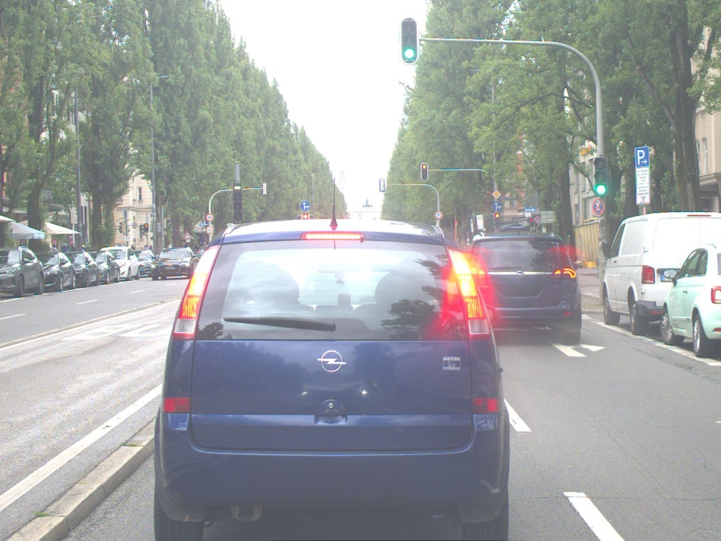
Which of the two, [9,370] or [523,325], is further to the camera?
[523,325]

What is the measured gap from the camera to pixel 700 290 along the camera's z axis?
2083cm

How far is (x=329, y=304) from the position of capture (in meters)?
6.91

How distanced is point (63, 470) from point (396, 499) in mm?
3412

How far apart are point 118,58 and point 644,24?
3726cm

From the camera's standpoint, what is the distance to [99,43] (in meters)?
76.8

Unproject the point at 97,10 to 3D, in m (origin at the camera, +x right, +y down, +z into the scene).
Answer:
(-13.51, -13.26, 79.32)

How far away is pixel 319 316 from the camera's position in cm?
728

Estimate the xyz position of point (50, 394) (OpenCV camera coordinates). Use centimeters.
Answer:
(-290, 115, 1447)

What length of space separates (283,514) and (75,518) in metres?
1.72

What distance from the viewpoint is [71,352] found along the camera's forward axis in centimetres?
1956

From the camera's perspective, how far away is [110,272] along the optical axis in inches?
2470

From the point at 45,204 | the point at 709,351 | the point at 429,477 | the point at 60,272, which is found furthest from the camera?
the point at 45,204

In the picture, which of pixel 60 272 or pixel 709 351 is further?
pixel 60 272

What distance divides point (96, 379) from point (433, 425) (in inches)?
374

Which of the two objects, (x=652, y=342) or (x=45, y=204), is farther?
(x=45, y=204)

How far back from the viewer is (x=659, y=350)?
69.7ft

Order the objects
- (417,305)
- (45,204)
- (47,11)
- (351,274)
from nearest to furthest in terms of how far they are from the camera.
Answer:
(417,305) → (351,274) → (47,11) → (45,204)

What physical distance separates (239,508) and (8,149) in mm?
64658

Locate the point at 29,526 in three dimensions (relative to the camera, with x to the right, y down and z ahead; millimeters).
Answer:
(-1670, 1279, 7805)

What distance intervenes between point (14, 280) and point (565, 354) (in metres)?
29.4

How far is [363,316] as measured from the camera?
23.9 ft

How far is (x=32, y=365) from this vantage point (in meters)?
17.8
